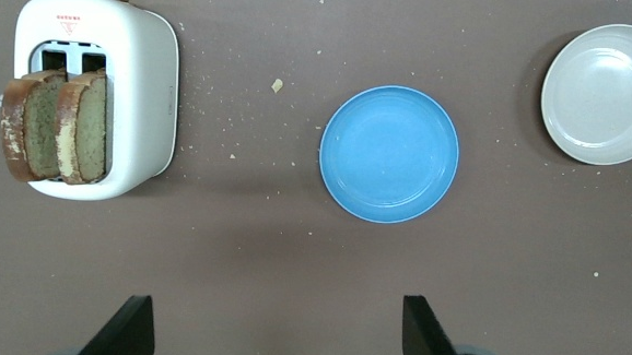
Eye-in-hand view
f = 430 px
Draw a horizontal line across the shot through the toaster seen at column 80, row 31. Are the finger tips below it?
Yes.
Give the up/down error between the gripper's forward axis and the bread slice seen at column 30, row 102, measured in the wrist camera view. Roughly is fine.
Up: 8 centimetres.
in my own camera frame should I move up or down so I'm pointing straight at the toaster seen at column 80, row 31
Up.
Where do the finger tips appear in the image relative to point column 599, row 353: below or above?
Above.
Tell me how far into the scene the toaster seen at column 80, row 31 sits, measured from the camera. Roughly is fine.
Around 43 centimetres.
